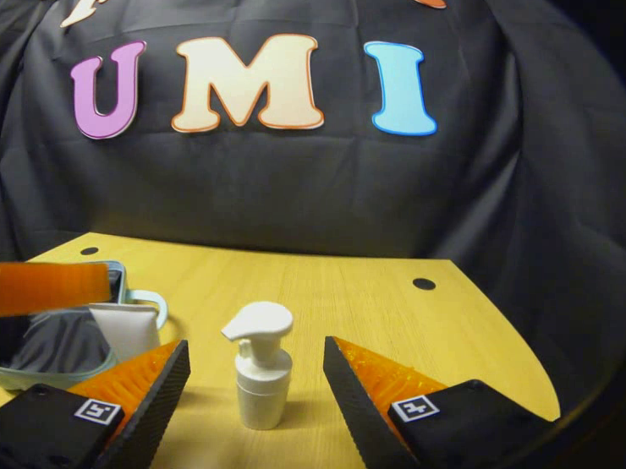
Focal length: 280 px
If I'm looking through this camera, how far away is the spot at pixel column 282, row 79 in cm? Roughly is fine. 56
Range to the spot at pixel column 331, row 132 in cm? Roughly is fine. 61
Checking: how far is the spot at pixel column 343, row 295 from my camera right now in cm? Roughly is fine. 53
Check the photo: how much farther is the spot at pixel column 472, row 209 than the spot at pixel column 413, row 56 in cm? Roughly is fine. 14
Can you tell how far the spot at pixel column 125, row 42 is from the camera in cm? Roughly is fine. 44
